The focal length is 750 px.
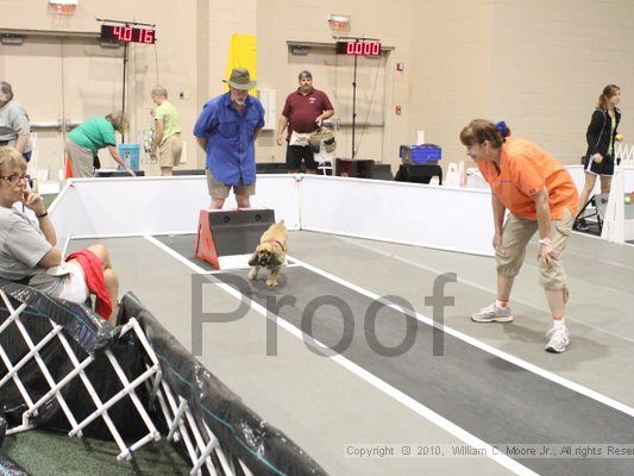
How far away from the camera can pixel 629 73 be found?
1396 centimetres

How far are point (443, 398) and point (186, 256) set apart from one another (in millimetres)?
3633

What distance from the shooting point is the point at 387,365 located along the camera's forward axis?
4.25 meters

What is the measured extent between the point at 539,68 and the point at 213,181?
26.6 ft

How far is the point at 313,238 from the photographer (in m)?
7.81

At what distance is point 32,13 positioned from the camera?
36.6 feet

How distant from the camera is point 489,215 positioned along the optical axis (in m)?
7.12

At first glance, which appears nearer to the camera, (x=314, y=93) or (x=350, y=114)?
(x=314, y=93)

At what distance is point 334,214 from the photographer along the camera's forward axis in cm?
812

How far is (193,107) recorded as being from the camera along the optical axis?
12.4 m

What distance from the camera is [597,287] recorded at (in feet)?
20.4

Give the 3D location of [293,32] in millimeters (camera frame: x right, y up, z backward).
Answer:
(-414, 3575, -13009)

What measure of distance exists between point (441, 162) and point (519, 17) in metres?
2.77

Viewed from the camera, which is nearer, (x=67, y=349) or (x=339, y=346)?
(x=67, y=349)

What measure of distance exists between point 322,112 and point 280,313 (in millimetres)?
4874

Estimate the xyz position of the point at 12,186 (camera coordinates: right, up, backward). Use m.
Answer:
(-1.44, 0.24, -3.53)

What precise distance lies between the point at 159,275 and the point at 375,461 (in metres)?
3.41

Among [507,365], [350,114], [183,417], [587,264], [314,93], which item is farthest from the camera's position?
[350,114]

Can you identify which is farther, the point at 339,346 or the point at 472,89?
the point at 472,89

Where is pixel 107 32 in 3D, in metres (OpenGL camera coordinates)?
(-3.07, 3.01, -10.97)

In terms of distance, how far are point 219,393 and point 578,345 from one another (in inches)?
120

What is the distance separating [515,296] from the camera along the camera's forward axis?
5.80 metres

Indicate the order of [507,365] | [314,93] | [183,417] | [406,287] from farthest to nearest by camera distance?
[314,93], [406,287], [507,365], [183,417]
